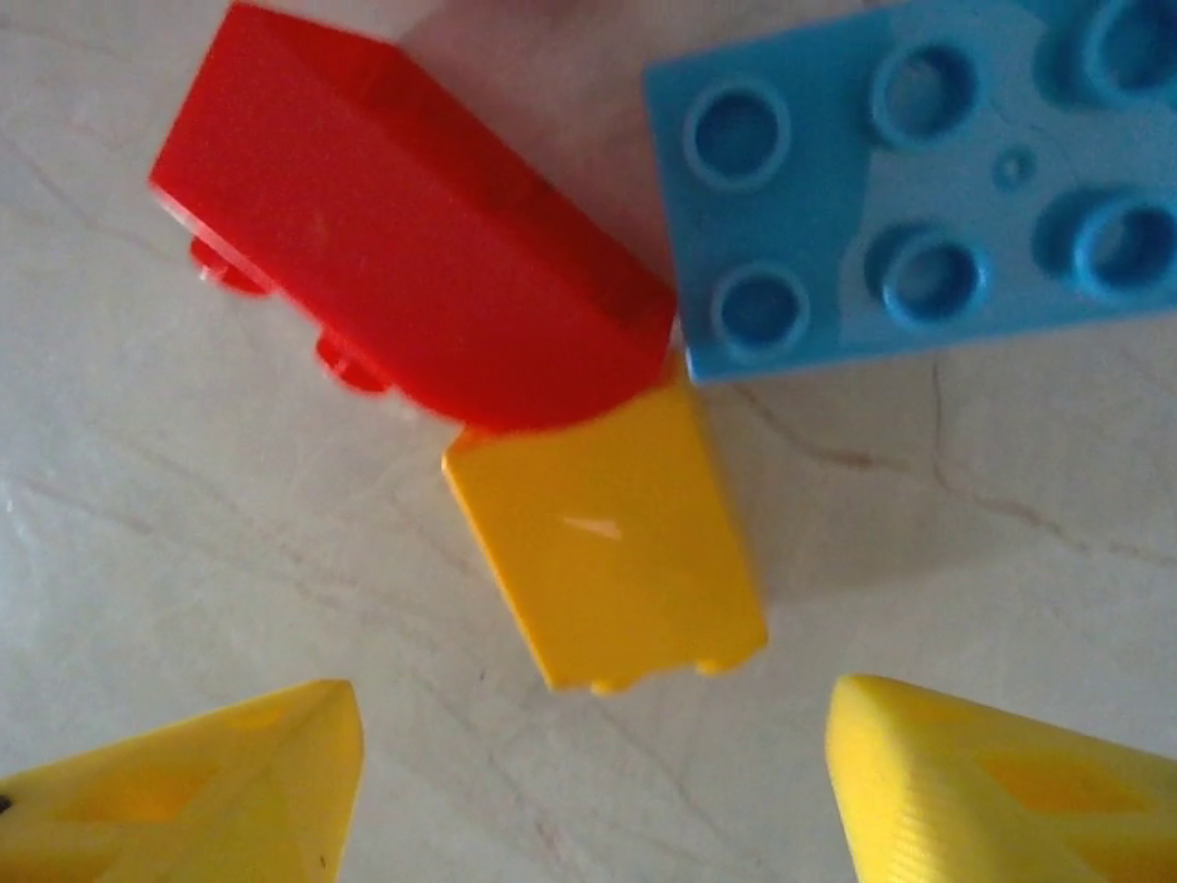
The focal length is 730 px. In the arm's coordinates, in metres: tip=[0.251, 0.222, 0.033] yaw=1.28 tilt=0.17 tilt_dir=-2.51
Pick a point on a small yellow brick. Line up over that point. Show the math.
Small yellow brick: at (607, 543)
Going straight down, the gripper lands at: (598, 678)
Gap right in the image ≈ 0.001 m
Gap up in the image ≈ 0.022 m
Image right, in the arm's axes = (cos(yaw), sin(yaw)) = (cos(1.28), sin(1.28)) = (0.287, 0.958)
Image up, in the arm's axes = (-sin(yaw), cos(yaw)) = (-0.958, 0.287)
Move = gap right · image right + gap up · image up = 0.001 · (0.287, 0.958) + 0.022 · (-0.958, 0.287) = (-0.021, 0.007) m
New position = tip + move = (0.251, 0.222) + (-0.021, 0.007) = (0.230, 0.229) m
Distance to move = √((-0.021)² + 0.007²) = 0.022 m
Lined up already (within 0.02 m)? 0.022 ≥ 0.02, so no
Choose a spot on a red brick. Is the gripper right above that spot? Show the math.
Red brick: at (405, 304)
Going straight down, the gripper lands at: (598, 678)
Gap right in the image ≈ -0.015 m
Gap up in the image ≈ 0.055 m
Image right, in the arm's axes = (cos(yaw), sin(yaw)) = (cos(1.28), sin(1.28)) = (0.287, 0.958)
Image up, in the arm's axes = (-sin(yaw), cos(yaw)) = (-0.958, 0.287)
Move = gap right · image right + gap up · image up = -0.015 · (0.287, 0.958) + 0.055 · (-0.958, 0.287) = (-0.057, 0.001) m
New position = tip + move = (0.251, 0.222) + (-0.057, 0.001) = (0.194, 0.223) m
Distance to move = √((-0.057)² + 0.001²) = 0.057 m
Lined up (within 0.02 m)? 0.057 ≥ 0.02, so no
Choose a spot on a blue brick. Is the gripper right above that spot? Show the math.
Blue brick: at (920, 175)
Going straight down, the gripper lands at: (598, 678)
Gap right in the image ≈ 0.031 m
Gap up in the image ≈ 0.065 m
Image right, in the arm's axes = (cos(yaw), sin(yaw)) = (cos(1.28), sin(1.28)) = (0.287, 0.958)
Image up, in the arm's axes = (-sin(yaw), cos(yaw)) = (-0.958, 0.287)
Move = gap right · image right + gap up · image up = 0.031 · (0.287, 0.958) + 0.065 · (-0.958, 0.287) = (-0.053, 0.048) m
New position = tip + move = (0.251, 0.222) + (-0.053, 0.048) = (0.198, 0.270) m
Distance to move = √((-0.053)² + 0.048²) = 0.072 m
Lined up (within 0.02 m)? 0.072 ≥ 0.02, so no
